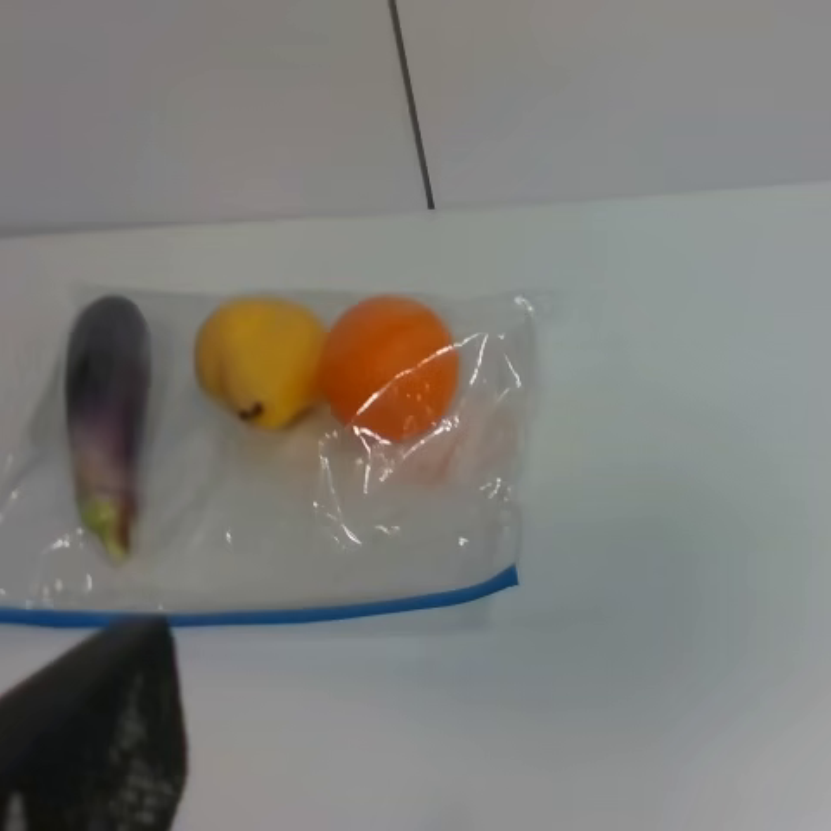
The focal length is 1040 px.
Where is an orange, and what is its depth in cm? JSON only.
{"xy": [388, 371], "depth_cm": 54.9}
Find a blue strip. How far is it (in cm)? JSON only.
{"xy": [57, 618], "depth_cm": 49.6}
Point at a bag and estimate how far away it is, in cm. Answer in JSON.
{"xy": [312, 520], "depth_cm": 53.1}
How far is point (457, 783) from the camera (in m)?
0.419
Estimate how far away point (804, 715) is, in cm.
43.0
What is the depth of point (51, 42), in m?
0.646
